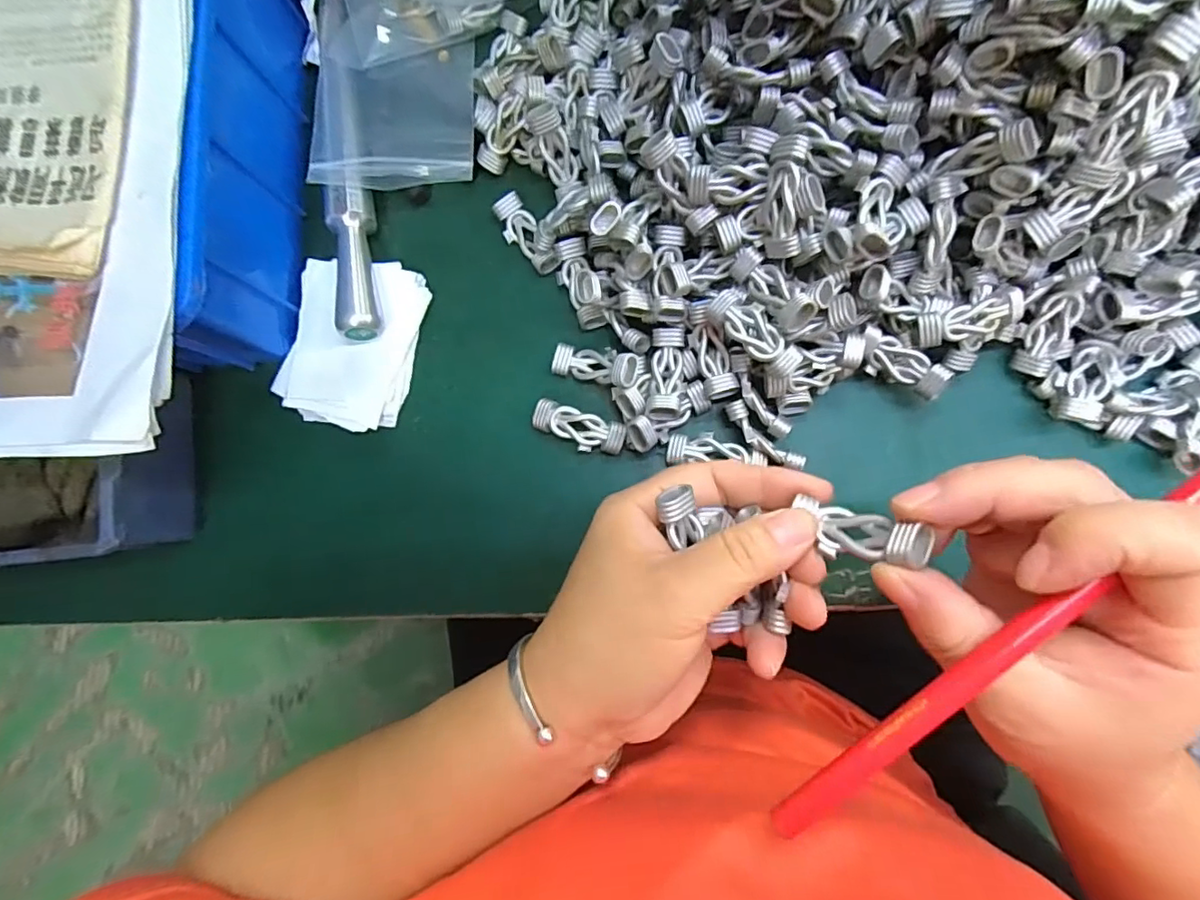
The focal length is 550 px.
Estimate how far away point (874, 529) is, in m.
0.17
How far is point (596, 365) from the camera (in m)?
0.26
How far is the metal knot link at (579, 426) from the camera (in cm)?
27.0
